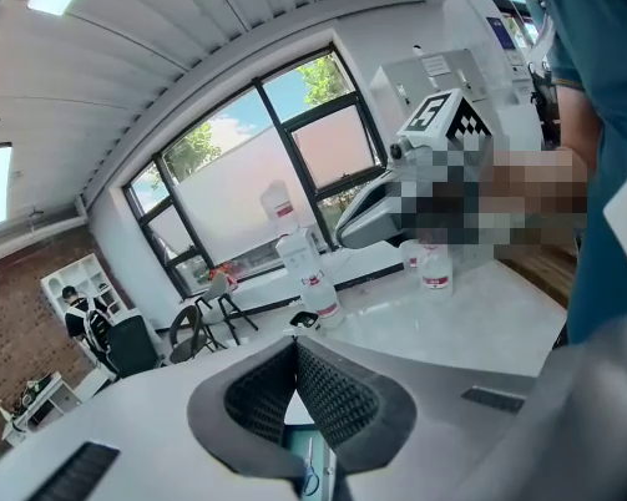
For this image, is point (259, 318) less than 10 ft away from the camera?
yes
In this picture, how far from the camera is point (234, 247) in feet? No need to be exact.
9 ft
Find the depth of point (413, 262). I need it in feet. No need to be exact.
6 ft
